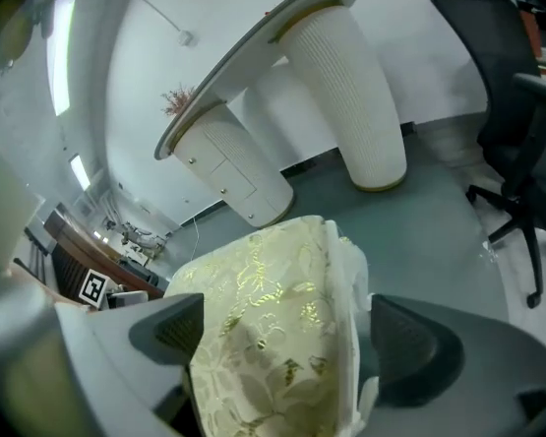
- Which object lies further away from the lens, the surface at (266, 166) or the surface at (343, 208)?
- The surface at (266, 166)
- Compare the depth of the surface at (296, 156) and the surface at (168, 264); which is closer to the camera?
- The surface at (296, 156)
- Quick one: the surface at (201, 191) nearer the lens than the surface at (154, 204)?
- Yes
- How far back from the lens is the surface at (344, 129) (mm)?
- 466 mm
